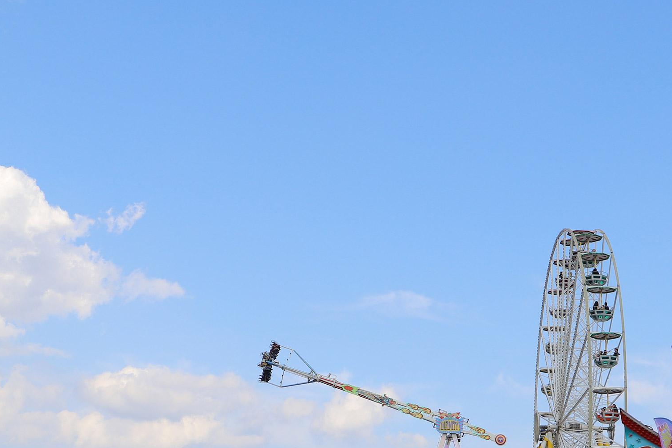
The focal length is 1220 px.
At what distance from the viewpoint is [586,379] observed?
54025mm

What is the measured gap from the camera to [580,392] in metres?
54.8

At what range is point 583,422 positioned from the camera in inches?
2152

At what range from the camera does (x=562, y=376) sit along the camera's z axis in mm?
57228

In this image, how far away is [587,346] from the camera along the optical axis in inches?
2106

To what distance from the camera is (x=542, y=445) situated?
2301 inches

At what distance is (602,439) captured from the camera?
179 feet

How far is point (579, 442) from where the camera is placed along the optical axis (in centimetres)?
5551

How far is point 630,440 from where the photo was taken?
41.1 metres
